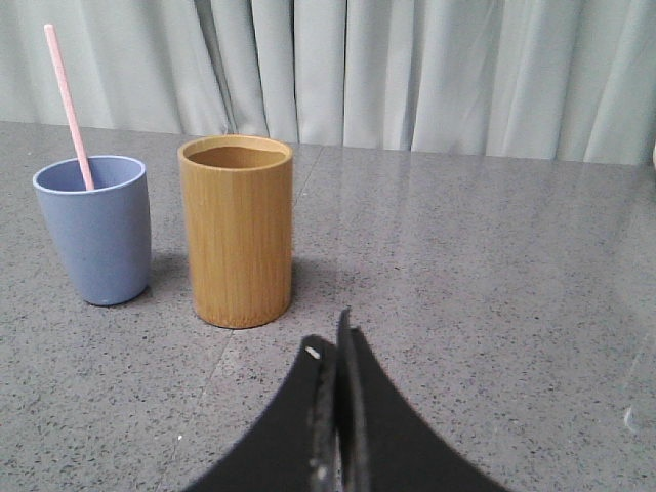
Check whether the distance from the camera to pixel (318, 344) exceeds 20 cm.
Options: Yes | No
No
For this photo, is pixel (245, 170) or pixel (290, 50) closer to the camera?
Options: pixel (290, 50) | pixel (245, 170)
pixel (245, 170)
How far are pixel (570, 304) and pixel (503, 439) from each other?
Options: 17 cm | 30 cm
17 cm
